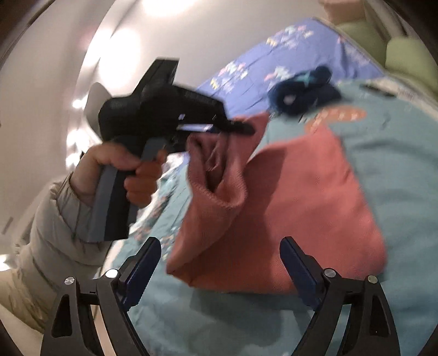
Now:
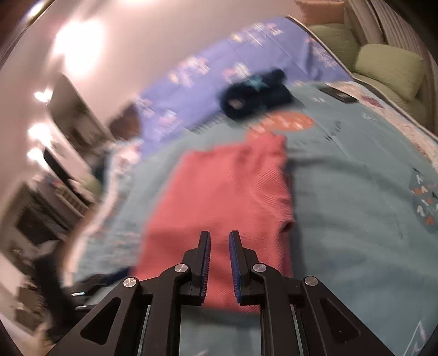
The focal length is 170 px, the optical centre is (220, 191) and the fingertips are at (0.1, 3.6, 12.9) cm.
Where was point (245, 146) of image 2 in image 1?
[305, 138]
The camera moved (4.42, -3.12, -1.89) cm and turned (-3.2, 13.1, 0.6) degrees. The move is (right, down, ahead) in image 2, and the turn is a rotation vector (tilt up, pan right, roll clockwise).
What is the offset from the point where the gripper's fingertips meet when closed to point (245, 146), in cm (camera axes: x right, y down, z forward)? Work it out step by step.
Same point in image 1: (305, 138)
Lens distortion: too large to triangulate
Depth ≈ 26.2 cm
Right of the camera ≈ 4.0 cm
Down from the camera ≈ -7.2 cm
Offset = (right, down, depth) - fingertips = (4.0, -7.2, 26.2) - (0.1, 3.6, 12.9) = (3.9, -10.8, 13.3) cm
Between the fingers? no
